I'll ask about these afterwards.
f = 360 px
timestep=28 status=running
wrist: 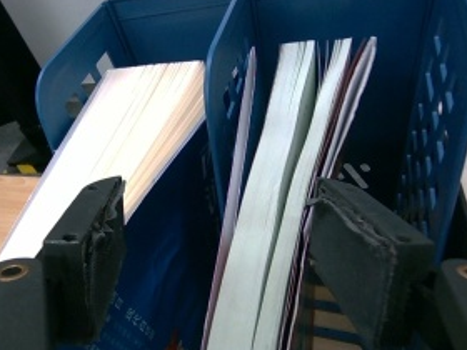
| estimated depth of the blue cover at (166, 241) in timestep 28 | 0.17 metres |
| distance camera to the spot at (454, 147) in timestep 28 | 0.13 metres |
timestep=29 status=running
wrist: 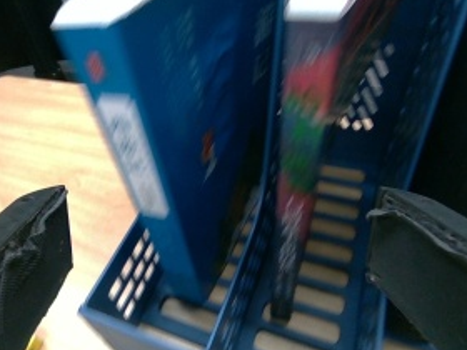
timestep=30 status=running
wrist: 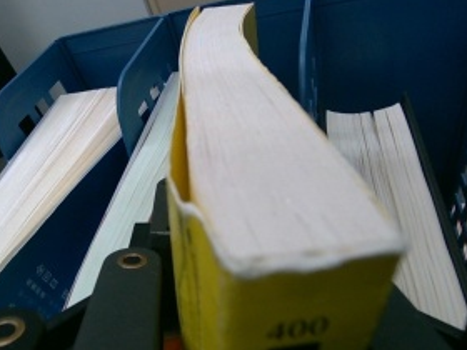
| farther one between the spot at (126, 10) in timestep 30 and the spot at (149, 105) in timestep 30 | the spot at (126, 10) in timestep 30 |
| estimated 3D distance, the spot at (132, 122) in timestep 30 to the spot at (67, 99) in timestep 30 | 0.08 metres |
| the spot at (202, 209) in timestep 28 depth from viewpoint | 0.20 metres |
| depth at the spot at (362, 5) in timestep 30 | 0.20 metres |
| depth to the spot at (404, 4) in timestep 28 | 0.18 metres |
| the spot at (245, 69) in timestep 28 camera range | 0.18 metres |
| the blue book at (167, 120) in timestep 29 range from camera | 0.18 metres |
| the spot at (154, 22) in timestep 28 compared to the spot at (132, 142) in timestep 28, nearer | the spot at (132, 142) in timestep 28 |
